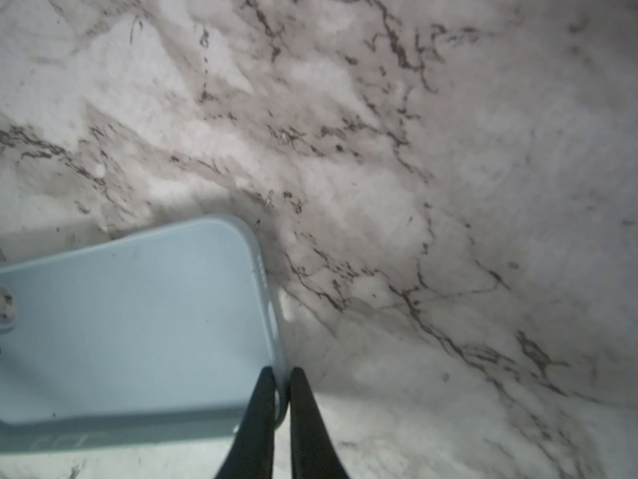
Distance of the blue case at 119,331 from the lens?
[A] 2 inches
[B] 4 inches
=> [B]
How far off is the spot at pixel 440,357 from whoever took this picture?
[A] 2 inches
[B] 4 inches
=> [B]
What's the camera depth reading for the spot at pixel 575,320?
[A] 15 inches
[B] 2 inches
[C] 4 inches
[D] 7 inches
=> [C]
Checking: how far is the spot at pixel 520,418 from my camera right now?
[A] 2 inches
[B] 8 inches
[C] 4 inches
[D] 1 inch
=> [C]
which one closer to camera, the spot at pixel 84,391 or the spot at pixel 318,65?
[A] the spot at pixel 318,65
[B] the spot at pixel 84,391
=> [A]
